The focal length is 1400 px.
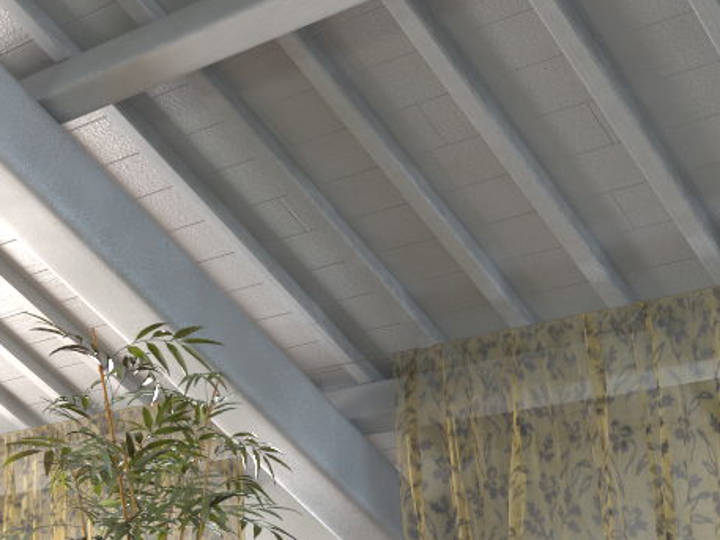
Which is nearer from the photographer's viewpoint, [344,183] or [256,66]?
[256,66]

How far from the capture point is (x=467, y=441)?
12.6 m

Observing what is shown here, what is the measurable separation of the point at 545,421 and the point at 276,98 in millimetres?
7571

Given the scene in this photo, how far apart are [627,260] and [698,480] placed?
21.1 ft

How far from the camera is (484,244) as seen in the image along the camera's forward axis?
5.35 m

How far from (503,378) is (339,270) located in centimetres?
626

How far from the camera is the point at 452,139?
16.3 feet

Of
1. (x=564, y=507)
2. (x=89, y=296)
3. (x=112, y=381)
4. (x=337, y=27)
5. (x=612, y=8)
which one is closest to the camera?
(x=612, y=8)

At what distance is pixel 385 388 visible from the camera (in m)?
6.03

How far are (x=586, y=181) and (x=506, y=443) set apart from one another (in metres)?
7.66

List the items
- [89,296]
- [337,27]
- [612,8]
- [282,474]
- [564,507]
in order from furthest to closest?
1. [564,507]
2. [282,474]
3. [89,296]
4. [337,27]
5. [612,8]

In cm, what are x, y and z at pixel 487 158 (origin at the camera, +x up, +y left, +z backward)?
(39, -45, -499)

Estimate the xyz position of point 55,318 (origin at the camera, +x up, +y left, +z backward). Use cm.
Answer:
(-23, 141, -641)

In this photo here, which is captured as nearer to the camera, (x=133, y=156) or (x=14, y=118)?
(x=14, y=118)

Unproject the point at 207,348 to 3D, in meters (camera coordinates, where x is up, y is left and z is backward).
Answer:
(-0.30, 0.59, -5.35)

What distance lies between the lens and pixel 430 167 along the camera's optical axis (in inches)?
201

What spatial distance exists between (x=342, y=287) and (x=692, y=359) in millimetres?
6022

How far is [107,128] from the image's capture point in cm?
536

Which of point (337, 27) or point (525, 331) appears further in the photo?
point (525, 331)

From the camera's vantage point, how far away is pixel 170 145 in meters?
5.35

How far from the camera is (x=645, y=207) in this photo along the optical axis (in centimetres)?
499

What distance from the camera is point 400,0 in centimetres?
446

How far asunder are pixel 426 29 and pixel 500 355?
25.9 ft
